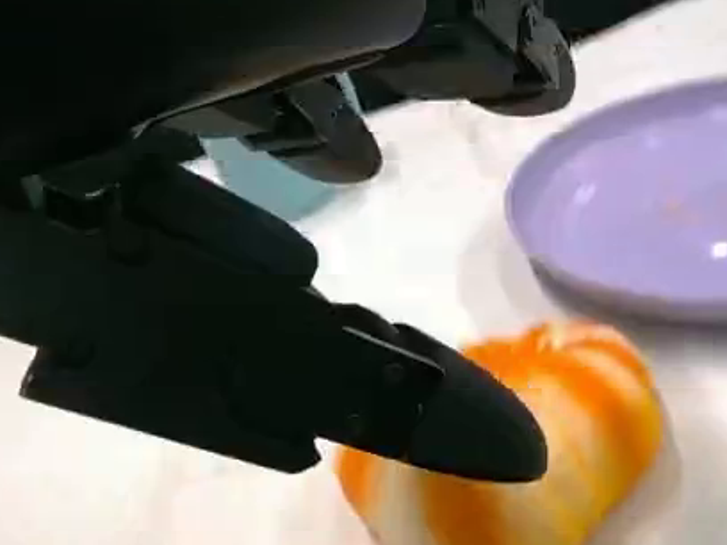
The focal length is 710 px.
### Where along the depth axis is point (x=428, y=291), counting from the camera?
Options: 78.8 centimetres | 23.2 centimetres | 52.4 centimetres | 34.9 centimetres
34.9 centimetres

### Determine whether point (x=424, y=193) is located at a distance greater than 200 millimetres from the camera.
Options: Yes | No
Yes

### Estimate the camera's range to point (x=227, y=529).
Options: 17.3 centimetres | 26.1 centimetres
26.1 centimetres

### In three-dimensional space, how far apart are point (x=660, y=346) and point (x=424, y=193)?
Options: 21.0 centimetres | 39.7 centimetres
21.0 centimetres

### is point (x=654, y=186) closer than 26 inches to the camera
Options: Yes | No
Yes

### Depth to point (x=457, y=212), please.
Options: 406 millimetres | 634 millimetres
406 millimetres

